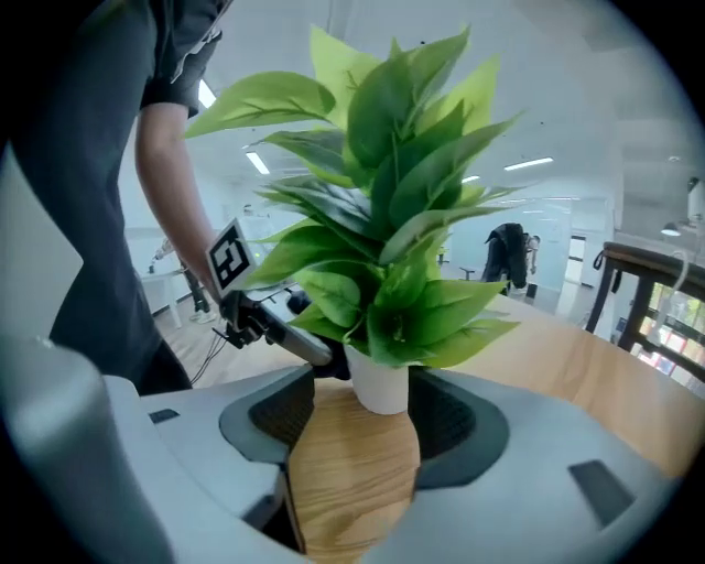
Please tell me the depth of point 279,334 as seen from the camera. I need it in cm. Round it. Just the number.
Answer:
17
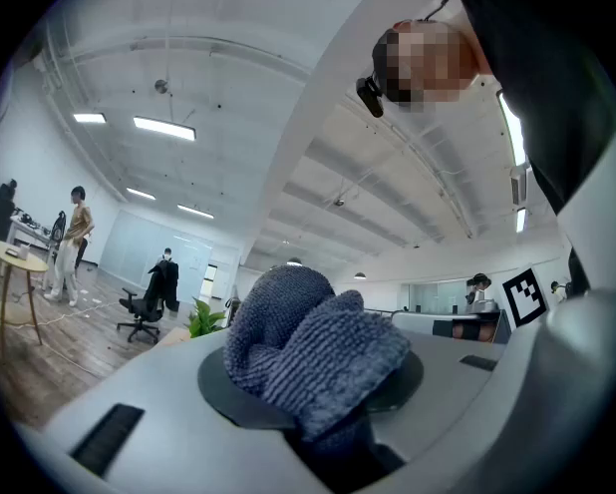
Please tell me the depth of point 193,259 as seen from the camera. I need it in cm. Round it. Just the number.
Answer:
448
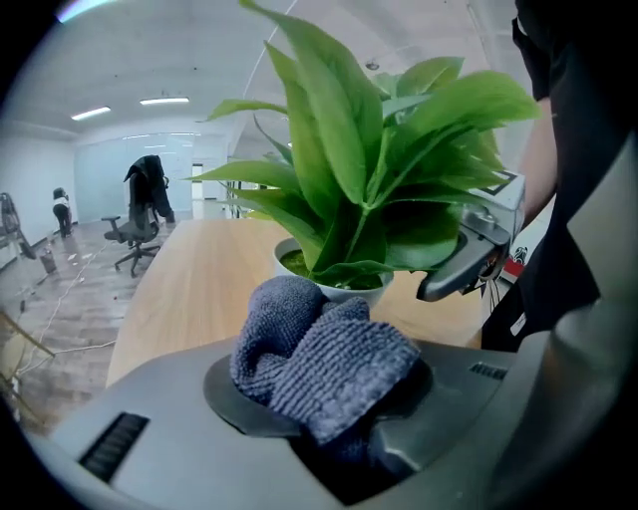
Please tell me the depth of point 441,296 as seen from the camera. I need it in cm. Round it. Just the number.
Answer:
10
